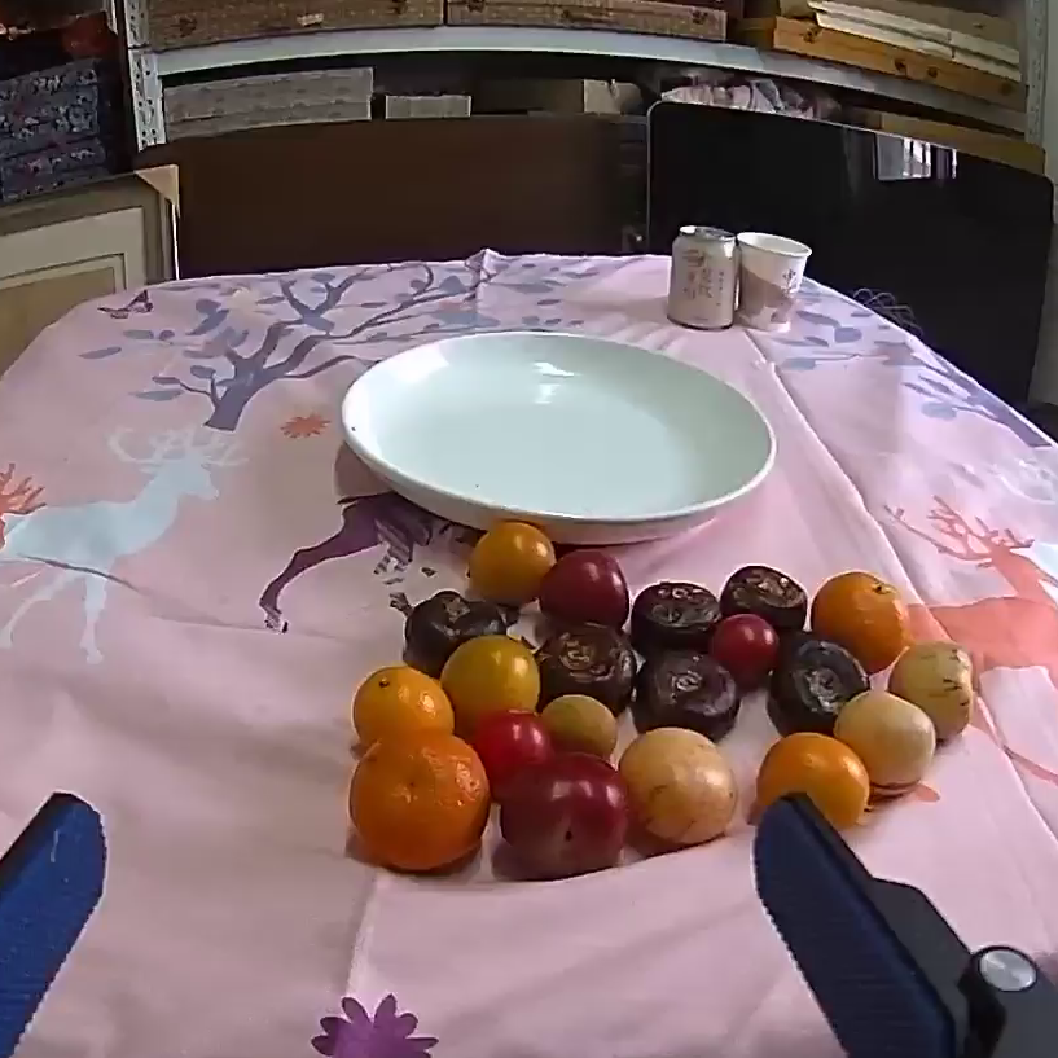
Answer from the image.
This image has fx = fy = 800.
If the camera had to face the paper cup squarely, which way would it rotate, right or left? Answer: right
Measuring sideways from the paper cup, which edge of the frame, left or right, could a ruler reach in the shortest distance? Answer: right
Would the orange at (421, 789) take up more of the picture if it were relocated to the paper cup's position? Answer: no
